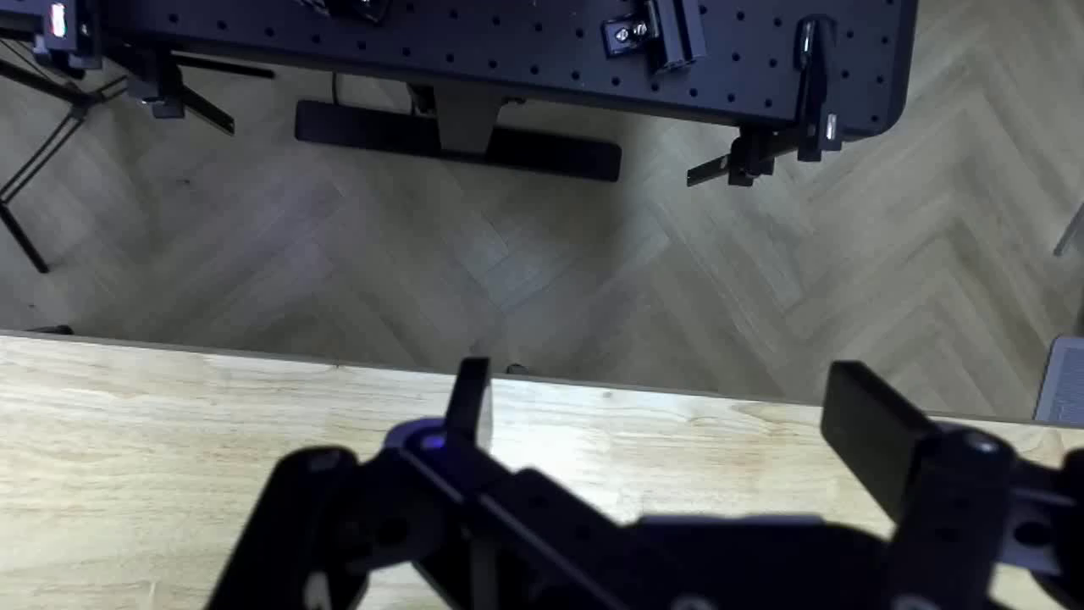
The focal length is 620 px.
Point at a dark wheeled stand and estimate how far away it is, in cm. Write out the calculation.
Location: (566, 151)
Opposite edges: (301, 101), (609, 142)
Apparent size = √((609 − 301)² + (142 − 101)²) = 311 px
Real size ≈ 60.1 cm
Distance = focal length × real size / apparent size = 620 × 60.1 / 311 = 119.8 cm
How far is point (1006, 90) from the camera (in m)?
1.420
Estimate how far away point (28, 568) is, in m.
0.489
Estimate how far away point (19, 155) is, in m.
1.124
